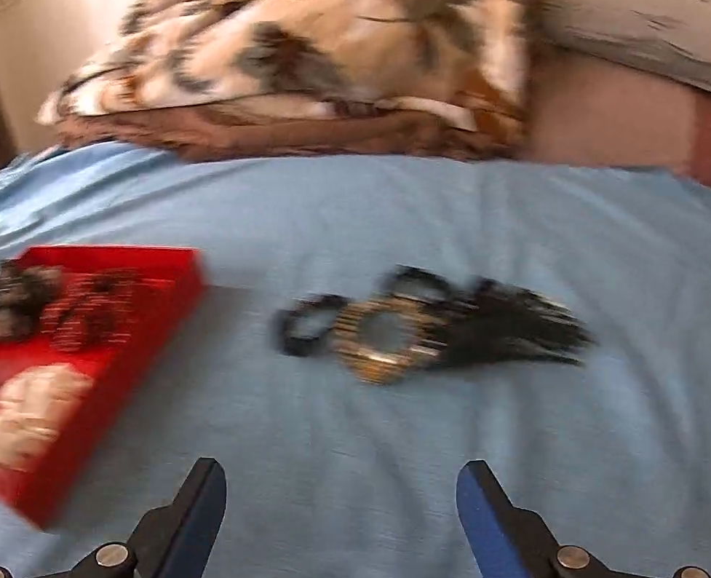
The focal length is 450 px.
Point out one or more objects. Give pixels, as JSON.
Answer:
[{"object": "pillow", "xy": [661, 21]}, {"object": "dark hair band", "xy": [304, 330]}, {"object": "gold bracelet", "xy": [384, 349]}]

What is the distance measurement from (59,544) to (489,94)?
1.973ft

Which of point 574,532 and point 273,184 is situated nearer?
point 574,532

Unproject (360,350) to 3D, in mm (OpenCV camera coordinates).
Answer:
(3, 39, 279)

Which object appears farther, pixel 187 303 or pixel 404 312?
pixel 187 303

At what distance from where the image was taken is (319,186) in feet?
1.602

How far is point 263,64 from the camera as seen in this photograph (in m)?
0.503

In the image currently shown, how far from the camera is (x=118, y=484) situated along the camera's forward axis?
21.1 cm

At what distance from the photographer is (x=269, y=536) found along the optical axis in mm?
188

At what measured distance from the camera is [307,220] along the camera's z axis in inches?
16.83

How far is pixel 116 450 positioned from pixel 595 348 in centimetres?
31.6

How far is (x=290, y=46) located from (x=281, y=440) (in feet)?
1.514

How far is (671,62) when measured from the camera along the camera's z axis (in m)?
0.411

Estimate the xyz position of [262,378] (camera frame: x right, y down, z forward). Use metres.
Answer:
(-0.059, 0.056, 0.275)

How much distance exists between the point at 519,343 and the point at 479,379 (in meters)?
0.034

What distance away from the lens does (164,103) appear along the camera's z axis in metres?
0.573

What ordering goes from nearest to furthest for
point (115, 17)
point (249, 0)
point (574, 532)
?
1. point (574, 532)
2. point (249, 0)
3. point (115, 17)

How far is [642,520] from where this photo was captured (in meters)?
0.171
